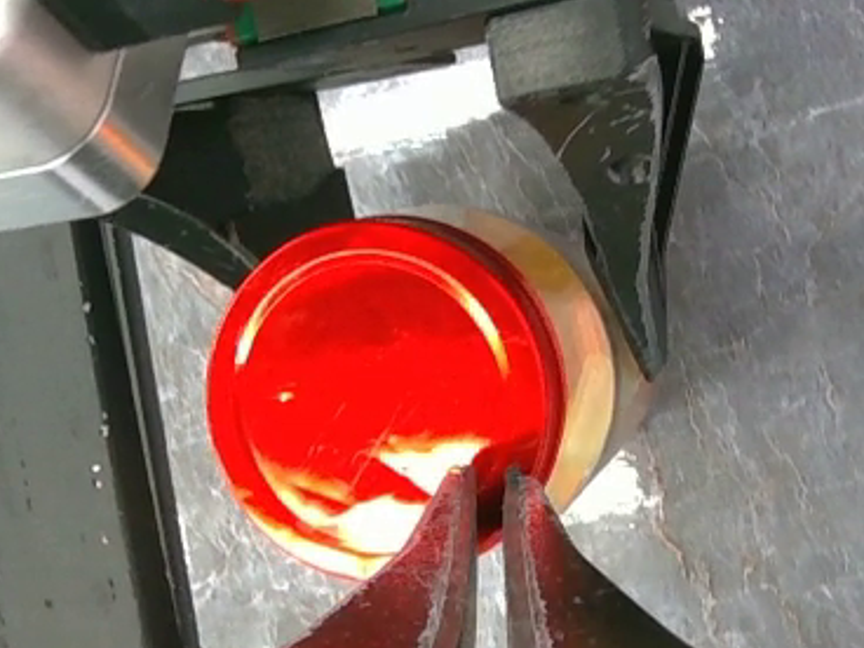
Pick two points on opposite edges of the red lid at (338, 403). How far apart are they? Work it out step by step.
Actual size: about 6.3 cm
Edge pixels: (215, 439), (553, 341)
Apparent size = sqrt((553 - 215)^2 + (439 - 341)^2) = 352 px
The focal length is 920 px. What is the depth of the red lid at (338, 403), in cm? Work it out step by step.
Depth = focal length * actual size / apparent size = 920 * 6.3 / 352 = 16.5 cm
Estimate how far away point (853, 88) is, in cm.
25.2
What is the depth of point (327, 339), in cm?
15.8
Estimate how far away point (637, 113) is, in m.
0.142
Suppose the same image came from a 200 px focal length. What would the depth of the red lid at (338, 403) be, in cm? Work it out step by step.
Depth = focal length * actual size / apparent size = 200 * 6.3 / 352 = 3.6 cm
